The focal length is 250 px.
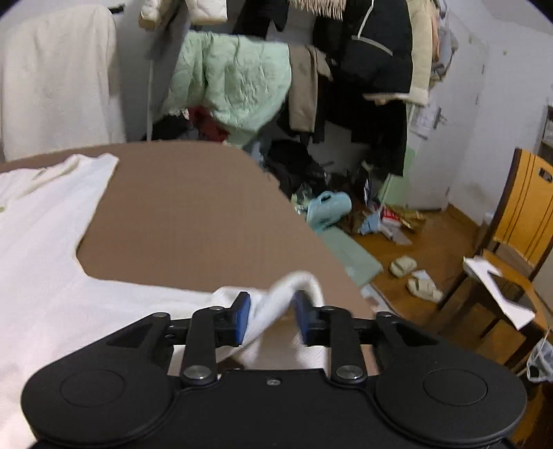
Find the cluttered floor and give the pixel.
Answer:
(431,249)

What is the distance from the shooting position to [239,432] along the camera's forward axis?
3.7 cm

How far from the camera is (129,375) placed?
0.048 metres

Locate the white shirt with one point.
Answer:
(45, 276)

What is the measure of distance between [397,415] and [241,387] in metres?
0.036

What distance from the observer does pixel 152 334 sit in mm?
73

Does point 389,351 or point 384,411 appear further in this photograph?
point 389,351

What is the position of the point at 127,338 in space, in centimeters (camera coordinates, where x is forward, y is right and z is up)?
(7.0, -4.9, -3.4)

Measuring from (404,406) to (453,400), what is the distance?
1.3 centimetres

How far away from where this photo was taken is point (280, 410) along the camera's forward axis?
4.4 cm

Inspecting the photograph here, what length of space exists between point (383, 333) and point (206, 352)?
5.6cm

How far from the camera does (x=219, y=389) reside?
0.050 m

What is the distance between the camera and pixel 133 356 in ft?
0.183

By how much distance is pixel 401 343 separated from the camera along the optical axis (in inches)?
2.53

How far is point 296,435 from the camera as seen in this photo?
3.6cm

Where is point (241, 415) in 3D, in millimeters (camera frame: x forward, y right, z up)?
(42, -6, -36)
